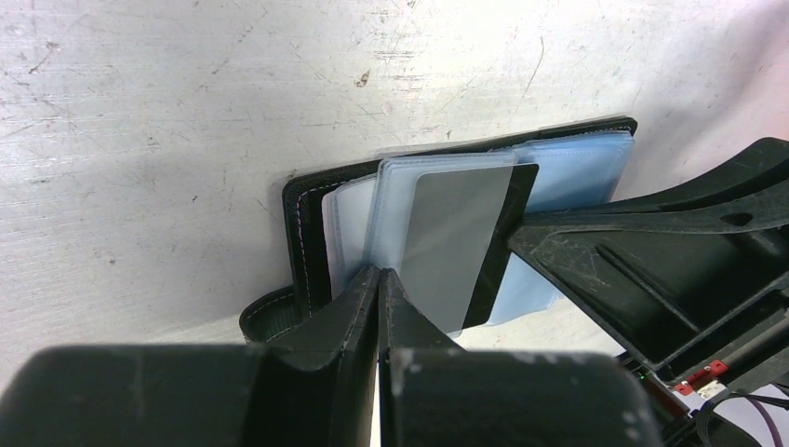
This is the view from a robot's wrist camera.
In this image, the grey card seen at 451,242 sits on the gripper's right.
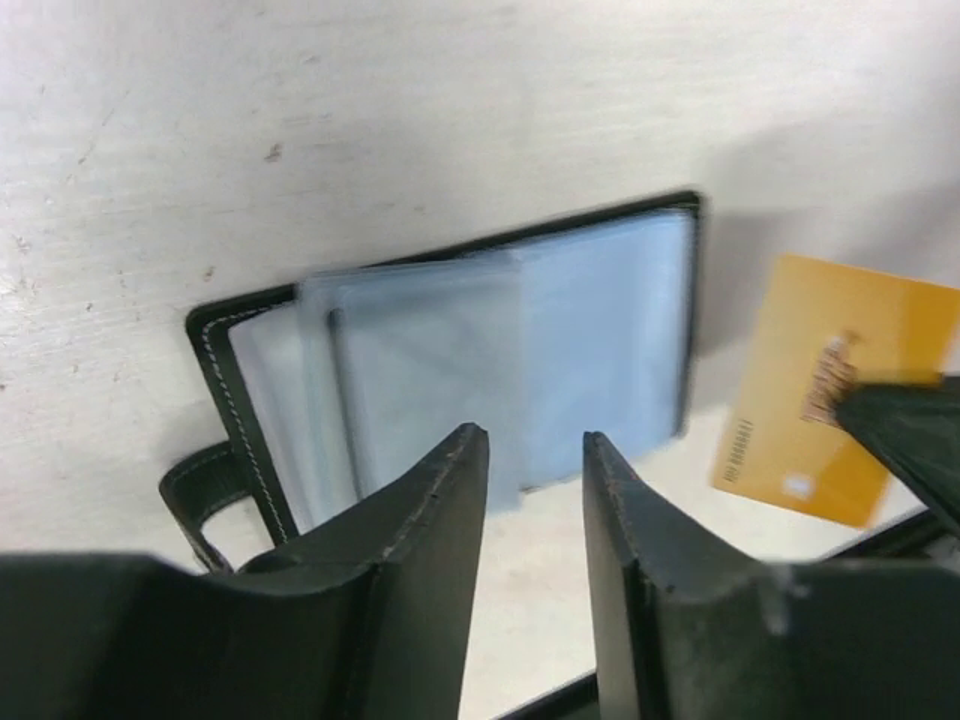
In this image, the gold card seen at 837,381 sits on the gripper's right.
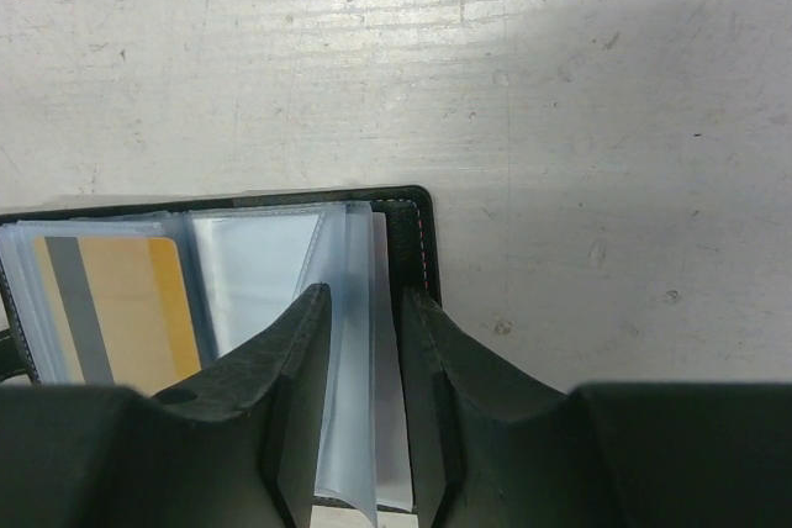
In this image, the yellow card seen at 109,307 sits on the gripper's left.
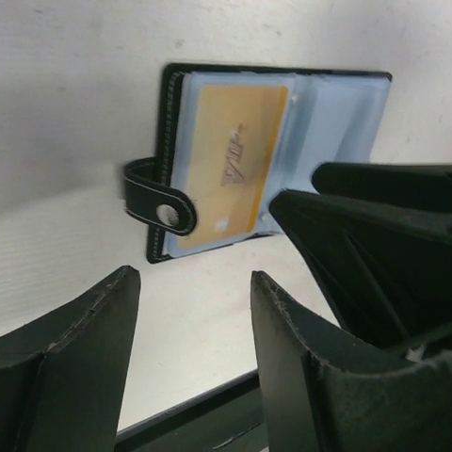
In this image, the holder seen at 271,160 sits on the gripper's right.
